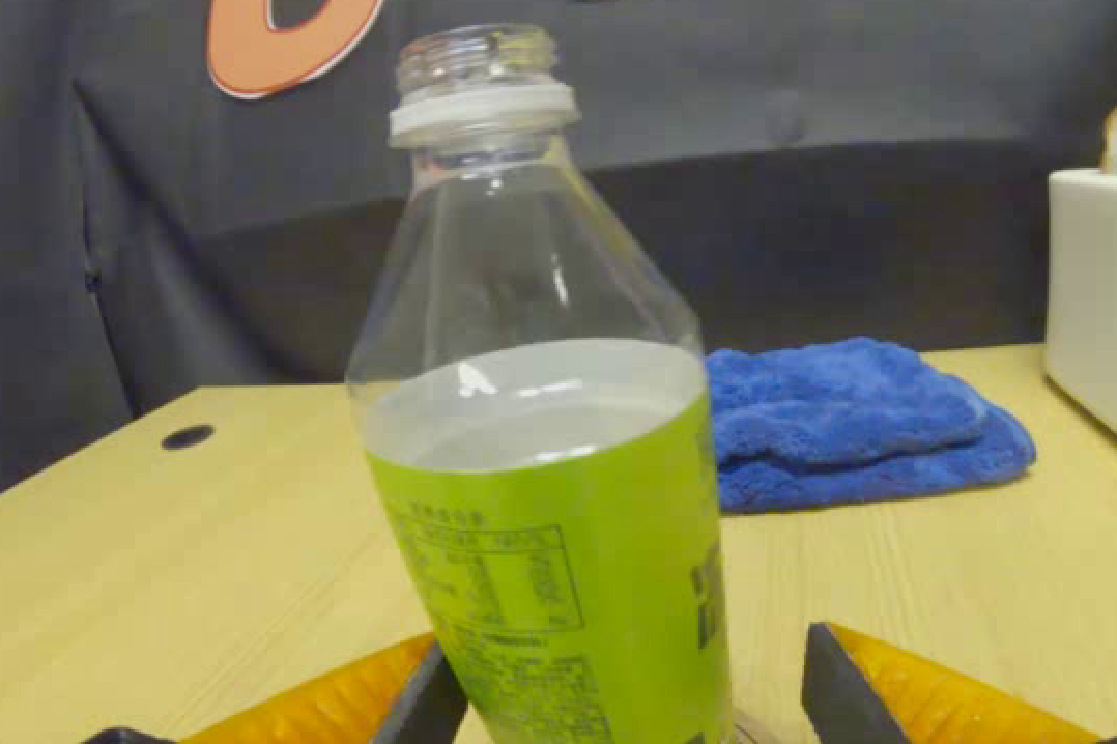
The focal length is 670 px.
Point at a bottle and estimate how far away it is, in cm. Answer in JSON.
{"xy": [525, 372], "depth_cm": 9.6}
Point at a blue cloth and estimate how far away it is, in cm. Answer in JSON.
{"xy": [848, 423], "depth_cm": 33.4}
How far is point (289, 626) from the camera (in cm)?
23.9
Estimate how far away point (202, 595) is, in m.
0.26
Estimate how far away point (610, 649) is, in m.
0.10
